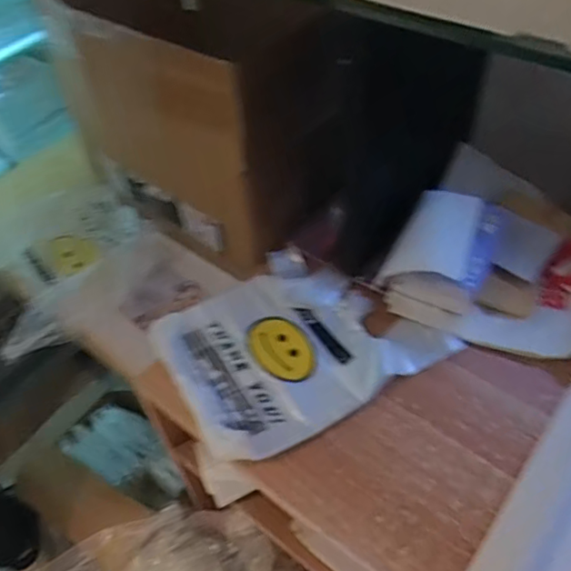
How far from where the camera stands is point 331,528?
0.576 m

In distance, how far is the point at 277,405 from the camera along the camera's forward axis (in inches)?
26.00

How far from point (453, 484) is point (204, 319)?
0.355 metres

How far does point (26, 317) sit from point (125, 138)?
28.6 centimetres

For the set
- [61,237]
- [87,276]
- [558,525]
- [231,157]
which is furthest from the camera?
[61,237]

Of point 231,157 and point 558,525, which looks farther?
point 231,157

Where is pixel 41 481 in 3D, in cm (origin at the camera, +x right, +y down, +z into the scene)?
(-51.2, 41.1, 120.2)

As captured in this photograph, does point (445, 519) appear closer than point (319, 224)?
Yes

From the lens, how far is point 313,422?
0.637 m

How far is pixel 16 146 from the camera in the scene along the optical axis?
1.518m

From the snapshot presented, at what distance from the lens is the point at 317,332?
0.728 meters

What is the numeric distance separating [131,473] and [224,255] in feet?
2.192

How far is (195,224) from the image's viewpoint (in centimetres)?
83.0

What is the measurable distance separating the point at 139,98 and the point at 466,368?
1.677 feet

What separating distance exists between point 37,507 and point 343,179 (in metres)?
0.978

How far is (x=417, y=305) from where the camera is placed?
73.0 cm

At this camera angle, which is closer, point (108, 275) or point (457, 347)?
point (457, 347)

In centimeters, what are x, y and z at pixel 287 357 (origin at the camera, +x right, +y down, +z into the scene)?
(0.3, 8.9, 70.4)

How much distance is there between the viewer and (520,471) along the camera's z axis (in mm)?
599

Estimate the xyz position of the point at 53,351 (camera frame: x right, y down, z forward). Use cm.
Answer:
(-58.1, 16.5, 143.3)

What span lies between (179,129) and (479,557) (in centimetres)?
56.6

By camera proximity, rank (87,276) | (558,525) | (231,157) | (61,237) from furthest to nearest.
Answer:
(61,237), (87,276), (231,157), (558,525)

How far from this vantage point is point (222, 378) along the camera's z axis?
688 millimetres
